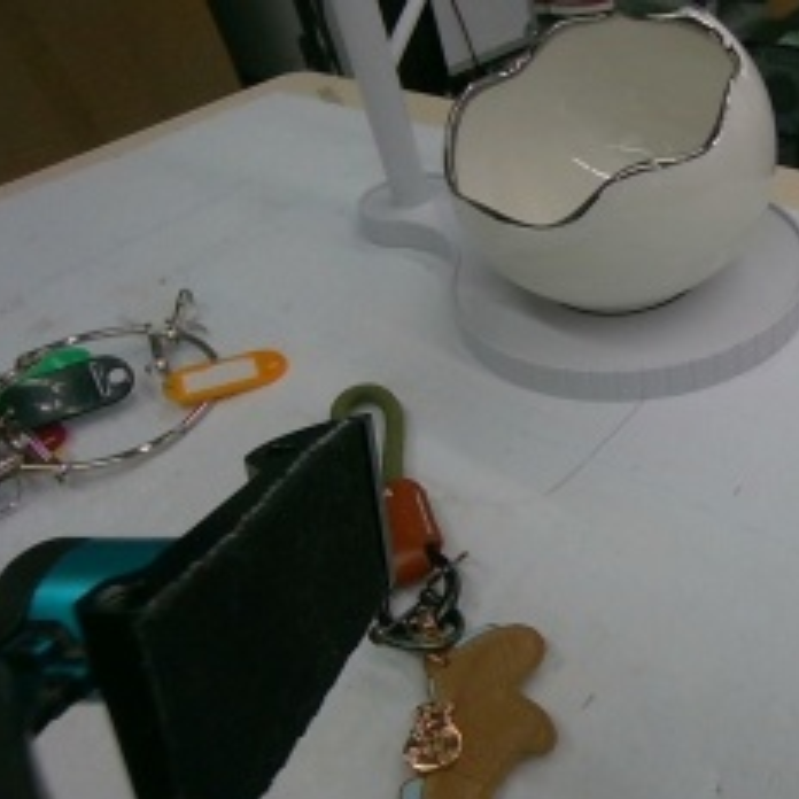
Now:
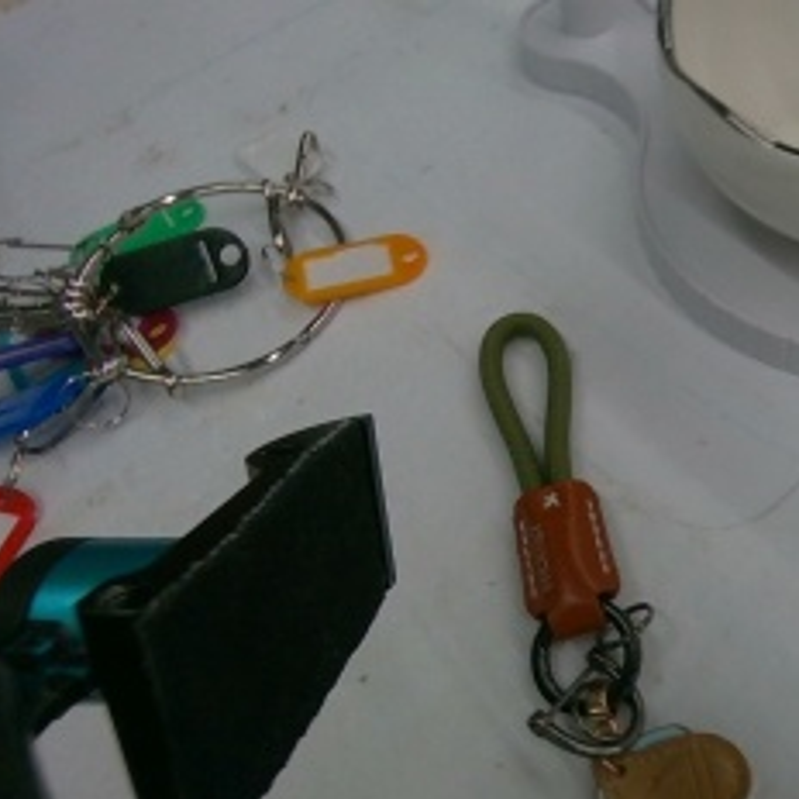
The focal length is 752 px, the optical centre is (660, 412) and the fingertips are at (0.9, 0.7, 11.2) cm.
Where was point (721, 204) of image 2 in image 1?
[511, 291]
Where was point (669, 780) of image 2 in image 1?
[483, 661]
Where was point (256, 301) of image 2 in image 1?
[138, 411]
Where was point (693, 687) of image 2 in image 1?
[504, 605]
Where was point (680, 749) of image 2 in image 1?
[490, 638]
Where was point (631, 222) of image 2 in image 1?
[449, 320]
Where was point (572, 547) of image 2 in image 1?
[405, 521]
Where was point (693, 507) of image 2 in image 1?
[501, 492]
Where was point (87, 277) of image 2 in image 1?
out of view
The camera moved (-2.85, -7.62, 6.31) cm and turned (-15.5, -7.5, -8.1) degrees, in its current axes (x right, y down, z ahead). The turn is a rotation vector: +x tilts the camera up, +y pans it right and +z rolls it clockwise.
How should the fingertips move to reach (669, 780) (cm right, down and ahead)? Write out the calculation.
Match in image 1: (483, 661)
Lens distortion: small
Corrected for the turn = (483, 661) rotated by (15.5, 7.5, 8.1) degrees = (573, 428)
Parallax in y = 428 - 780 = -352 px
Pixels from centre = 428 - 412 = 16 px
Depth = (focal length · move down - pixels from centre · move ahead) / parallax = (752 · (-7.62) - 16 · 6.31) / (-352) = (-5730.24 - 100.96) / (-352) = -5831.2 / (-352) = 16.6 cm
Right of the camera = (x - centre x) · depth / focal length = (669 - 660) · 16.6 / 752 = 0.2 cm
Down from the camera = (y - centre y) · depth / focal length = (780 - 412) · 16.6 / 752 = 8.1 cm
Offset = (right, down, depth) - fingertips = (0.2, 8.1, 16.6) - (0.9, 0.7, 11.2) = (-0.7, 7.4, 5.4) cm
Between the fingers? no
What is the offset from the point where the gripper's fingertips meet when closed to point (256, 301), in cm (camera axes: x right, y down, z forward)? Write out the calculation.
Match in image 1: (138, 411)
Lens distortion: small
Corrected for the turn = (138, 411) rotated by (15.5, 7.5, 8.1) degrees = (271, 145)
Parallax in y = 145 - 301 = -156 px
Pixels from centre = 145 - 412 = -267 px
Depth = (focal length · move down - pixels from centre · move ahead) / parallax = (752 · (-7.62) - (-267) · 6.31) / (-156) = (-5730.24 - (-1684.77)) / (-156) = -4045.47 / (-156) = 25.9 cm
Right of the camera = (x - centre x) · depth / focal length = (256 - 660) · 25.9 / 752 = -13.9 cm
Down from the camera = (y - centre y) · depth / focal length = (301 - 412) · 25.9 / 752 = -3.8 cm
Offset = (right, down, depth) - fingertips = (-13.9, -3.8, 25.9) - (0.9, 0.7, 11.2) = (-14.8, -4.5, 14.7) cm
Between the fingers? no
